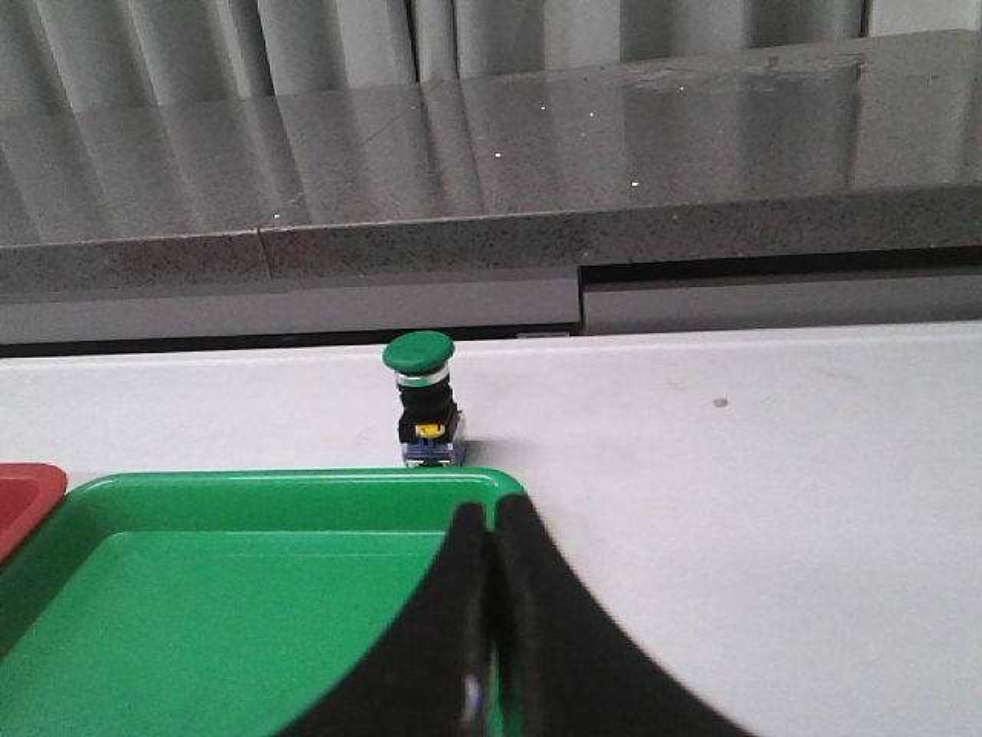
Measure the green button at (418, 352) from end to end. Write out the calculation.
True span ≈ 3.7 cm
Edges: (384, 352), (453, 352)
Span in pixels = 453 - 384 = 69 px
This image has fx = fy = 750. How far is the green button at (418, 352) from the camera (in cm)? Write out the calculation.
Distance from the camera = focal length · true span / span in pixels = 750 · 3.7 / 69 = 40.2 cm
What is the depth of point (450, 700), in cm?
6.5
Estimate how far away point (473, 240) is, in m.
0.521
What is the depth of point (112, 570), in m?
0.387
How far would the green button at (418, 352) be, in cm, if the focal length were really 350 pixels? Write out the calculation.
Distance from the camera = focal length · true span / span in pixels = 350 · 3.7 / 69 = 18.8 cm
